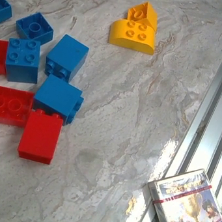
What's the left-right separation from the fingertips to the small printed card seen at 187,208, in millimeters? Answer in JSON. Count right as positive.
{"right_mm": 80}
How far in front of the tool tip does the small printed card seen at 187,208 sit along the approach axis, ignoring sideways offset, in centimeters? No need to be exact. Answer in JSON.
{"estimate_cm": 10}
